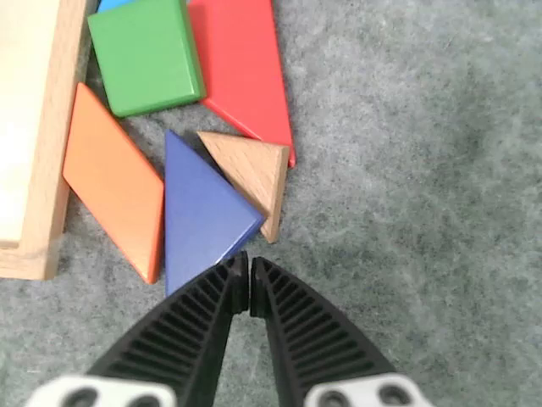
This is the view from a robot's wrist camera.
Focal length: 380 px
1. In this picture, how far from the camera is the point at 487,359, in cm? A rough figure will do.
14 centimetres from the camera.
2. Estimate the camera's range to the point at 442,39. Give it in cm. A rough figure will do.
Around 15 centimetres.
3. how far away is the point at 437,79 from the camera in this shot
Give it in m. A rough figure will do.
Close to 0.15 metres.
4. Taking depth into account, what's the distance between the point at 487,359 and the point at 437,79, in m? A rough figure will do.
I get 0.10 metres.
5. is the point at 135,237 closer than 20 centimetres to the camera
yes
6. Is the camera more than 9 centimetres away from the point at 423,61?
yes
